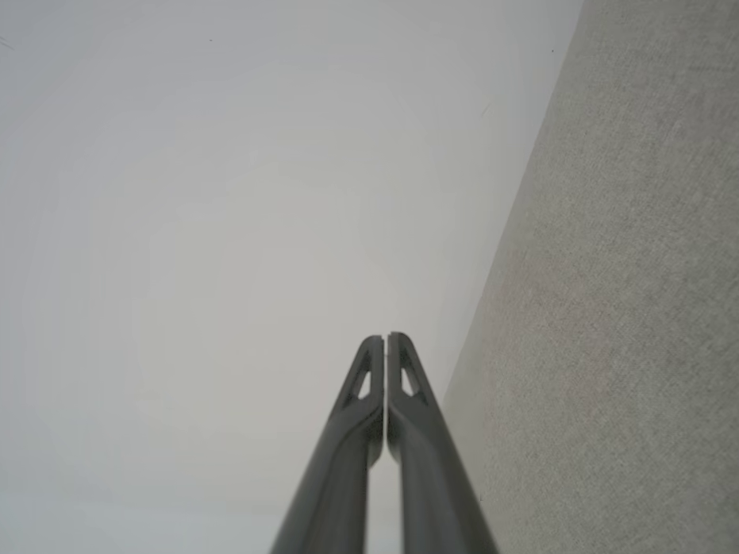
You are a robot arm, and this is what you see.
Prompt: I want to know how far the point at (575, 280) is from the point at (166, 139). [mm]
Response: Close to 498 millimeters.

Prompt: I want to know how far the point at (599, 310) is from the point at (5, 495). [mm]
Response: Close to 1012 millimeters.

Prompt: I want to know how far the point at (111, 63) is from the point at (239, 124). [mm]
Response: Close to 158 millimeters.

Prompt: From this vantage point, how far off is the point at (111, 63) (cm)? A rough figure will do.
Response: About 48 centimeters.

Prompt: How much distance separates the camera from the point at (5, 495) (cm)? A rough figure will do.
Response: Somewhere near 68 centimeters.

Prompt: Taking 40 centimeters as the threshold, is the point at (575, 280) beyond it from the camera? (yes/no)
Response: no

